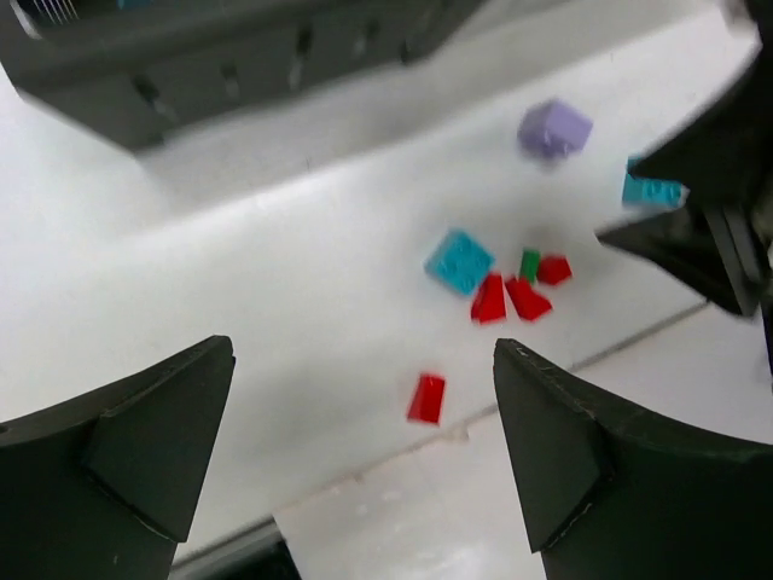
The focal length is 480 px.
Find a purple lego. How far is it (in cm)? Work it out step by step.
Position in the image: (553, 132)
Endpoints: (524, 116), (584, 146)
Apparent size = sqrt((584 - 524)**2 + (146 - 116)**2) = 67 px
Actual size ~ 4.3 cm
Depth = focal length * actual size / apparent size = 480 * 4.3 / 67 = 30.8 cm
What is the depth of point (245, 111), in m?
0.269
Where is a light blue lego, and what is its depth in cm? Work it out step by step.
Position in the image: (460, 262)
Endpoints: (439, 247), (482, 279)
Apparent size = sqrt((482 - 439)**2 + (279 - 247)**2) = 54 px
Actual size ~ 3.5 cm
Depth = focal length * actual size / apparent size = 480 * 3.5 / 54 = 31.1 cm
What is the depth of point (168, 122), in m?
0.228
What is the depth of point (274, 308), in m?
0.294
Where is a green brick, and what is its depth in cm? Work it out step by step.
Position in the image: (529, 260)
Endpoints: (527, 280), (532, 249)
Apparent size = sqrt((532 - 527)**2 + (280 - 249)**2) = 31 px
Actual size ~ 2.2 cm
Depth = focal length * actual size / apparent size = 480 * 2.2 / 31 = 34.1 cm
